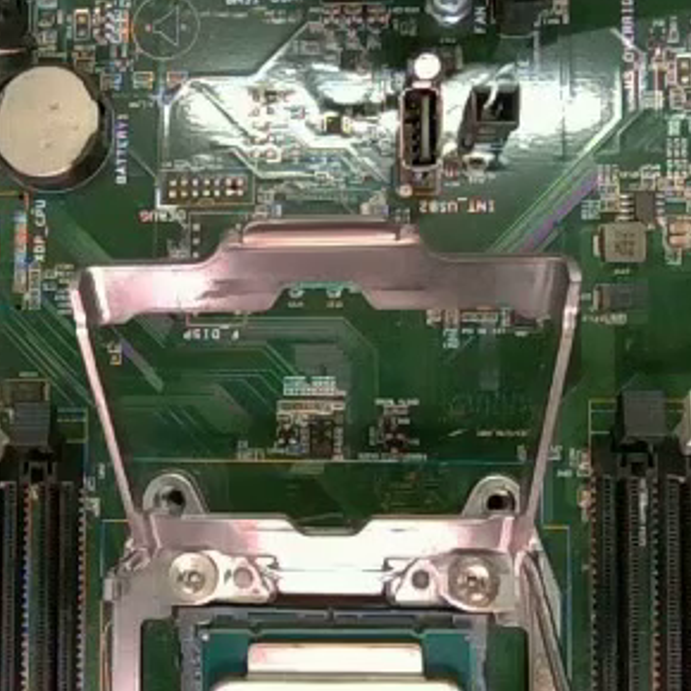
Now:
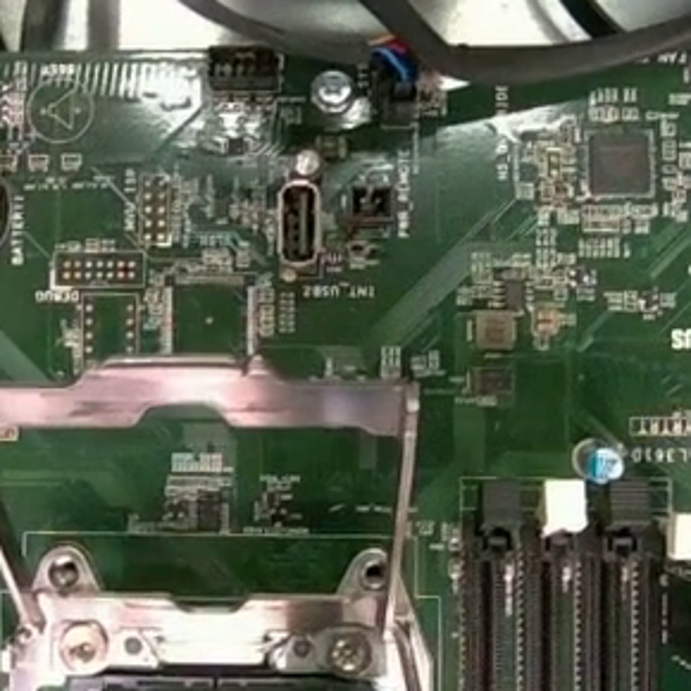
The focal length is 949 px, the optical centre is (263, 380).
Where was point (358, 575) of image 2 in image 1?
[480, 505]
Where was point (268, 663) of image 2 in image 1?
[386, 594]
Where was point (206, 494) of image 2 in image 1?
[318, 419]
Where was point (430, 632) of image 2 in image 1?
[558, 565]
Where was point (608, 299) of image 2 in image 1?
out of view
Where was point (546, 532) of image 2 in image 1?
out of view
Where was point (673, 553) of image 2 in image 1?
out of view
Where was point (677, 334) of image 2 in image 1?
out of view
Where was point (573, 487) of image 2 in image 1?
out of view
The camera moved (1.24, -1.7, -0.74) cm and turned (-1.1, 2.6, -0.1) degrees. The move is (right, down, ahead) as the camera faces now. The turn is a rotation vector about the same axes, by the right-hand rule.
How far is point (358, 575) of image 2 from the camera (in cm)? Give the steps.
Match in image 1: (480, 505)
Lens distortion: small
Corrected for the turn = (480, 505) rotated by (1.1, -2.6, 0.1) degrees = (434, 486)
Disparity in y = 486 − 575 = -89 px
Pixels from centre = 486 − 380 = 106 px
Depth = (focal length × move down − pixels from centre × move ahead) / disparity = (949 × (-1.7) − 106 × (-0.74)) / (-89) = (-1613.3 − (-78.44)) / (-89) = -1534.86 / (-89) = 17.2 cm
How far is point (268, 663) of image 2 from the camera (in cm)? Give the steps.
Match in image 1: (386, 594)
Lens distortion: small
Corrected for the turn = (386, 594) rotated by (1.1, -2.6, 0.1) degrees = (342, 574)
Disparity in y = 574 − 663 = -89 px
Pixels from centre = 574 − 380 = 194 px
Depth = (focal length × move down − pixels from centre × move ahead) / disparity = (949 × (-1.7) − 194 × (-0.74)) / (-89) = (-1613.3 − (-143.56)) / (-89) = -1469.74 / (-89) = 16.5 cm
